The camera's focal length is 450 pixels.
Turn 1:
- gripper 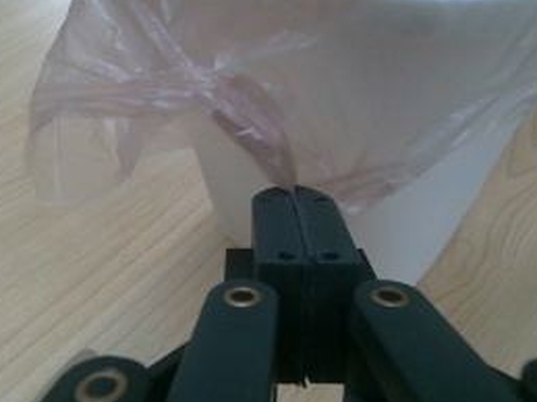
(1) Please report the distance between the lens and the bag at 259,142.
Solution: Somewhere near 12.1 cm.
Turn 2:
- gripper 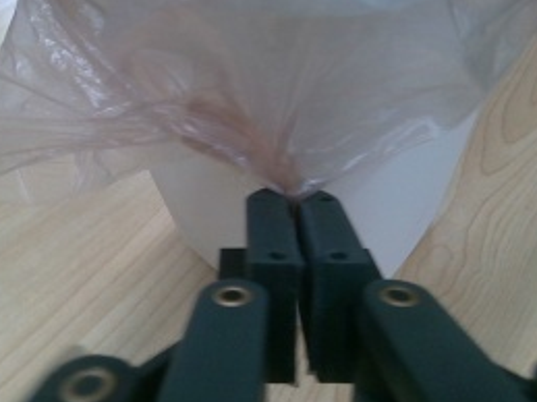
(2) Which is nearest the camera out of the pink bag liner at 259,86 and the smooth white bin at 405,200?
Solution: I'd say the pink bag liner.
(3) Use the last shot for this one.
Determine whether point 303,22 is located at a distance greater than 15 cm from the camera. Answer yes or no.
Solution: no
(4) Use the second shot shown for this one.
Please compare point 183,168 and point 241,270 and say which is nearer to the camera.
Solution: Pretty sure it's point 241,270.
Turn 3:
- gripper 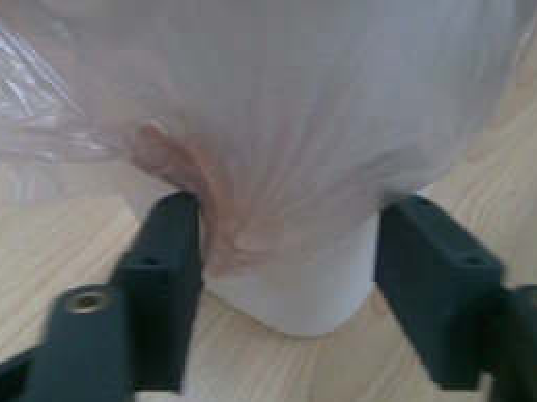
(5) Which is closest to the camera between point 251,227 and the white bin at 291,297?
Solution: That would be point 251,227.
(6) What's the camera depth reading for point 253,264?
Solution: Roughly 11.2 cm from the viewpoint.
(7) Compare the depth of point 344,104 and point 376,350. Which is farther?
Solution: Point 376,350 is more distant.
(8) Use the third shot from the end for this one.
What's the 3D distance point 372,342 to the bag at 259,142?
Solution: Close to 6.9 cm.
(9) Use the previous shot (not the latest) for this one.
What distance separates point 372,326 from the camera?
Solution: That's 7.0 cm.
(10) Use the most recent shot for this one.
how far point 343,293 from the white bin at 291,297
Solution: They're about 2.0 cm apart.
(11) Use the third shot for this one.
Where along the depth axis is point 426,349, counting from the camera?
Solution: 8.4 cm or so.
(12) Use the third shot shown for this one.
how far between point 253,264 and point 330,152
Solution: Around 4.0 cm.
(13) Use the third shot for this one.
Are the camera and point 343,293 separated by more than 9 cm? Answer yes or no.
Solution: yes
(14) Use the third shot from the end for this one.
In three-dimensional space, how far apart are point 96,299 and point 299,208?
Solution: 15.3 cm
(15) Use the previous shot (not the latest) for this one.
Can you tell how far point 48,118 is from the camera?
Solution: Roughly 13.5 cm.
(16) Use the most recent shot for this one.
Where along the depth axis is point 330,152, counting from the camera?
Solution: 8.6 cm from the camera.
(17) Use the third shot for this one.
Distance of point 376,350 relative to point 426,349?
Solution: 9.7 cm
